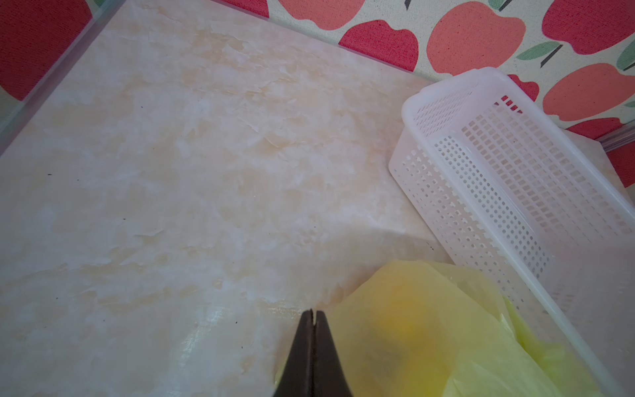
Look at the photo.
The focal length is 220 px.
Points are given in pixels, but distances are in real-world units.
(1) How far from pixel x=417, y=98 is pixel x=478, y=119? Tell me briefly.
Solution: Around 213 millimeters.
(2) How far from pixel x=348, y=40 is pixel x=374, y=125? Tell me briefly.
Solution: Around 217 millimeters.
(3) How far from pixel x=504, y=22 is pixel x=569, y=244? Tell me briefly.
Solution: Around 396 millimeters.
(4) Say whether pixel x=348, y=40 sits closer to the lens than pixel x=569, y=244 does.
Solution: no
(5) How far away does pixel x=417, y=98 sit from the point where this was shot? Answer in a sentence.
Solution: I'd estimate 274 millimeters.
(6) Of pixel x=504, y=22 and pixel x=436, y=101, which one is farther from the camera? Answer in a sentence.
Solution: Pixel x=504, y=22 is more distant.
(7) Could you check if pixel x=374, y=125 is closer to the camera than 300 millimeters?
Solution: no
